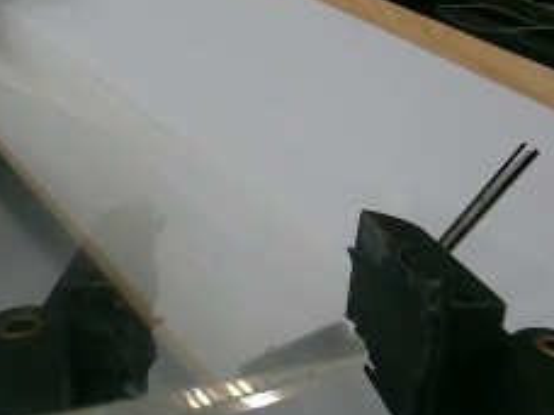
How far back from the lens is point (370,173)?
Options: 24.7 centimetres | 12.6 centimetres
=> 24.7 centimetres
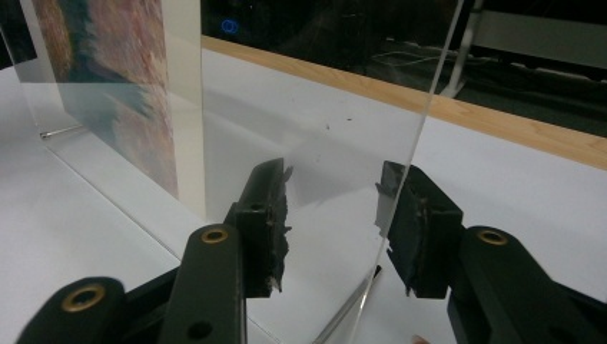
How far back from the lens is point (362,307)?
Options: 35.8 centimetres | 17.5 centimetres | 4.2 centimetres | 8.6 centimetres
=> 17.5 centimetres
